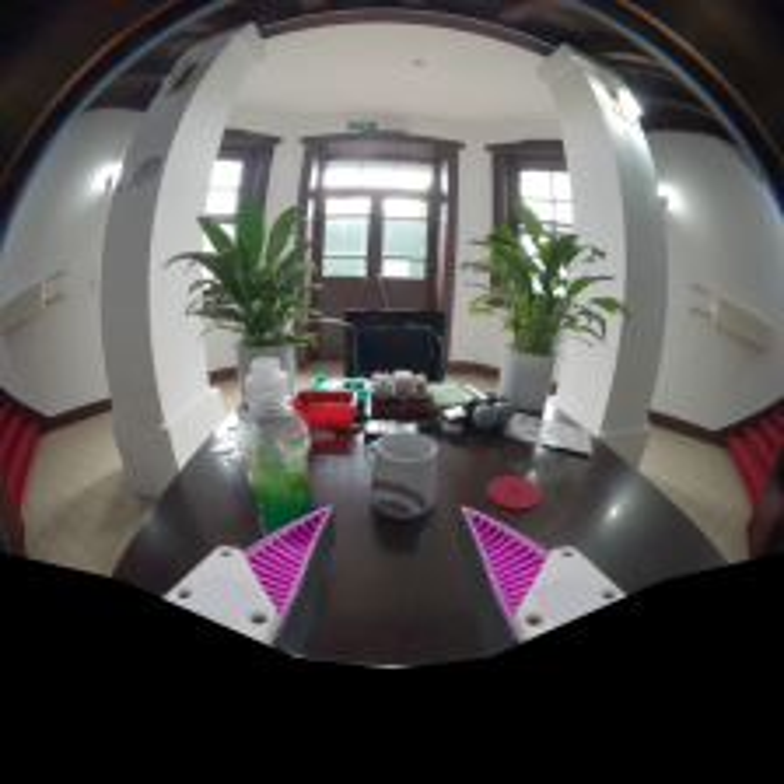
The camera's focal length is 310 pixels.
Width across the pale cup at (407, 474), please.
It's about 8.3 centimetres across.
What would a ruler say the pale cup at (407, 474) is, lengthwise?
12.0 centimetres end to end.
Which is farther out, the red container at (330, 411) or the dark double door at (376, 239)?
That's the dark double door.
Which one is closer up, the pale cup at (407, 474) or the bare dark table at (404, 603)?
The bare dark table is in front.
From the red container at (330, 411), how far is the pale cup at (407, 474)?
The distance is about 29.3 centimetres.
